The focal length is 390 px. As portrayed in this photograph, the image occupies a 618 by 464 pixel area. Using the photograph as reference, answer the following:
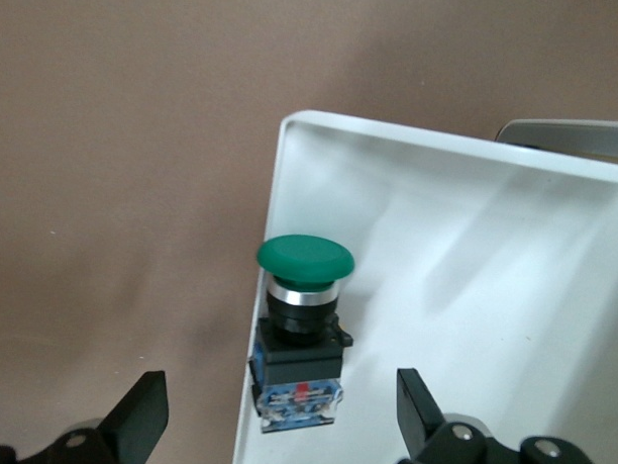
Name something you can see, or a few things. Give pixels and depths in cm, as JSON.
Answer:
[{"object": "green button", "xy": [302, 330], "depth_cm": 18.8}]

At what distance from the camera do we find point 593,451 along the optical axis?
0.189 m

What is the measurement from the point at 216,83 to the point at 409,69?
0.113 m

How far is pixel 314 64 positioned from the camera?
8.89 inches

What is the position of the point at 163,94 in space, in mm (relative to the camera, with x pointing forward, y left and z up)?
(231, 87, 82)

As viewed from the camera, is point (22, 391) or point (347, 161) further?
point (22, 391)

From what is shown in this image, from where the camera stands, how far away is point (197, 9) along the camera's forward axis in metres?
0.216

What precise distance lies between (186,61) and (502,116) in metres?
0.191

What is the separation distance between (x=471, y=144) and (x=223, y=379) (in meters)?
0.244

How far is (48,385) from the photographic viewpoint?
0.981ft

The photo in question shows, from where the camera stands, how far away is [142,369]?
0.969ft

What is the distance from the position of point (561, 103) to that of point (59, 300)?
0.356 m

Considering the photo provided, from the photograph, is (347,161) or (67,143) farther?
(67,143)

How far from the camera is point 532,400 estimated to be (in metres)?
0.220

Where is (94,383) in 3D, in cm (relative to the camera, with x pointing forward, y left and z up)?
(29.9, 16.6, -11.7)

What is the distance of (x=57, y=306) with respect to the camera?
0.907 feet

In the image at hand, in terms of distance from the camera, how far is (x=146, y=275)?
270 millimetres

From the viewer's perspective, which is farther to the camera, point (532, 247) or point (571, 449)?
point (532, 247)
